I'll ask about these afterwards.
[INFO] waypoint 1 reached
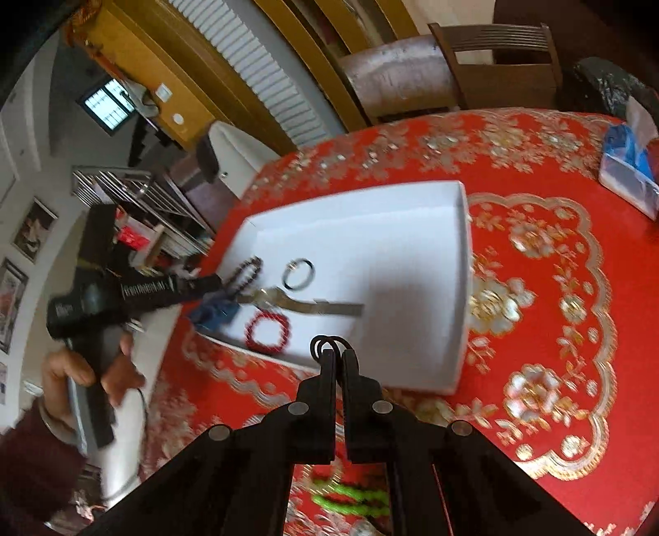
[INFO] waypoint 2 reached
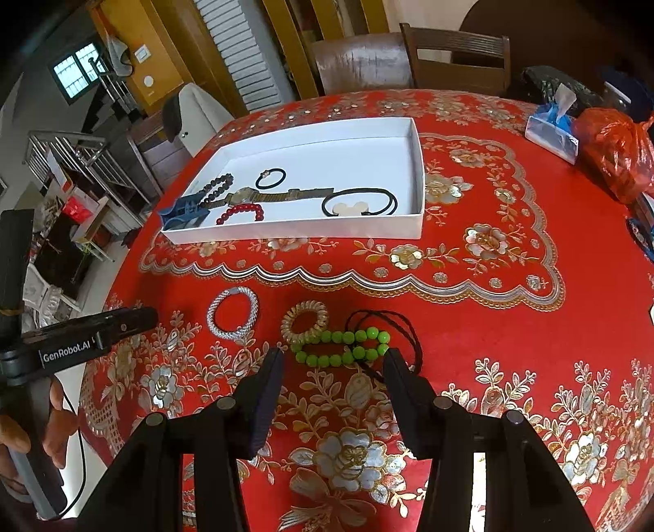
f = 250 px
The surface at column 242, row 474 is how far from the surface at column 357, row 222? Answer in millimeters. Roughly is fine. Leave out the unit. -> 241
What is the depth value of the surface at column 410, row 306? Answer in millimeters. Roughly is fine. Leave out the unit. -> 196
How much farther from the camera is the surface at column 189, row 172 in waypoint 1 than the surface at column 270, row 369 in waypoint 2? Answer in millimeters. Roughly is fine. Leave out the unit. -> 733
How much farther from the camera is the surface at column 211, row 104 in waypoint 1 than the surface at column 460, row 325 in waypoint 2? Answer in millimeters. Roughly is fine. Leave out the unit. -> 581
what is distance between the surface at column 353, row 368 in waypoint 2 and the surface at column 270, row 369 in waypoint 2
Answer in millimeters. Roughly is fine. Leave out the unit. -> 98
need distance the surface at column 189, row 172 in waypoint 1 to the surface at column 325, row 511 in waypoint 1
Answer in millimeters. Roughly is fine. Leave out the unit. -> 1119
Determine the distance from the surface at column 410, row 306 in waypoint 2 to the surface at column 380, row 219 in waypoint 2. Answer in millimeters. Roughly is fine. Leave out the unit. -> 78
